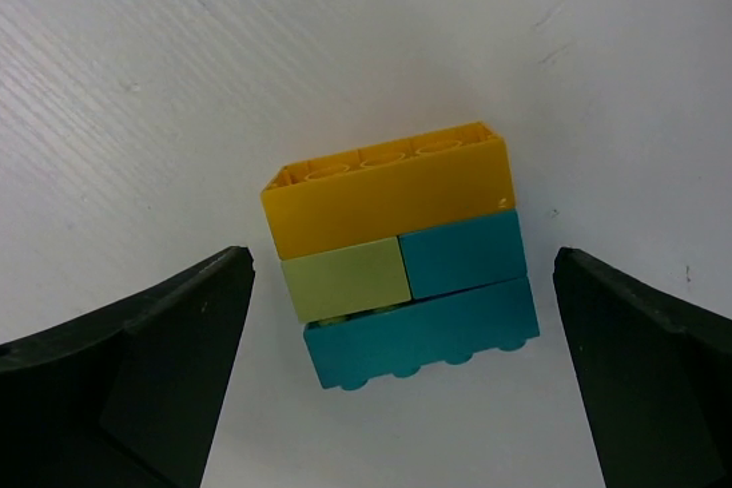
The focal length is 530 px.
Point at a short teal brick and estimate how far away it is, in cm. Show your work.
Position in the image: (474, 253)
Edges: (406, 268), (521, 242)
Apparent size = √((521 - 406)² + (268 - 242)²) = 118 px
Actual size ≈ 3.1 cm
Distance from the camera = focal length × actual size / apparent size = 530 × 3.1 / 118 = 13.9 cm
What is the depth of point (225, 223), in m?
0.166
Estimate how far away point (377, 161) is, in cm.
14.0
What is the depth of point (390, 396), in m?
0.184
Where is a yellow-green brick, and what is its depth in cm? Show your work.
Position in the image: (353, 280)
Edges: (290, 293), (404, 268)
Apparent size = √((404 - 290)² + (293 - 268)²) = 117 px
Actual size ≈ 3.1 cm
Distance from the camera = focal length × actual size / apparent size = 530 × 3.1 / 117 = 14.0 cm
